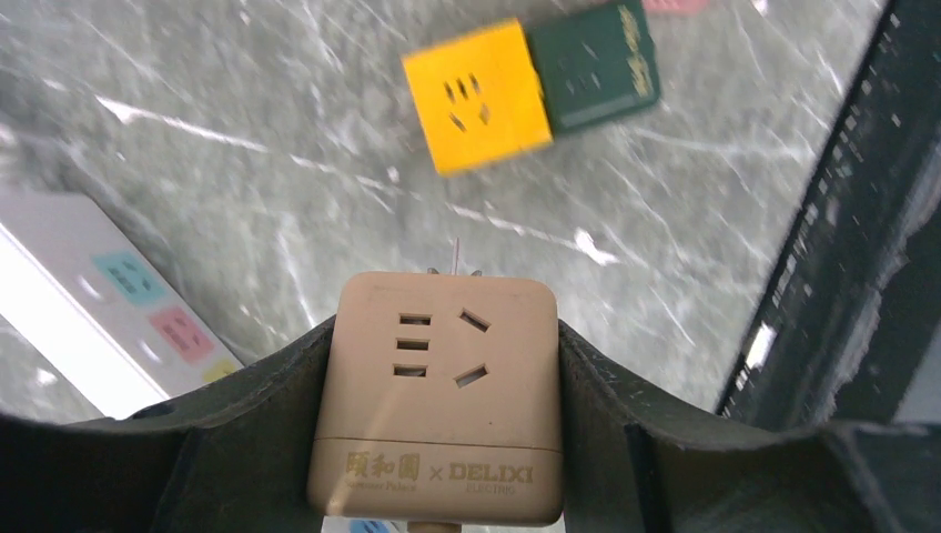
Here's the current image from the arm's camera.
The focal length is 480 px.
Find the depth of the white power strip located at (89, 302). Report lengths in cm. 23 cm
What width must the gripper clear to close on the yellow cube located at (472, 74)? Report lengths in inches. 2 in
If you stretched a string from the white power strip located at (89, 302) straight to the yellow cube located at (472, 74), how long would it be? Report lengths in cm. 21 cm
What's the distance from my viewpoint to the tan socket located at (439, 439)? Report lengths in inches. 4 in
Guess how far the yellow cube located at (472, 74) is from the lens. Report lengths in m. 0.23 m
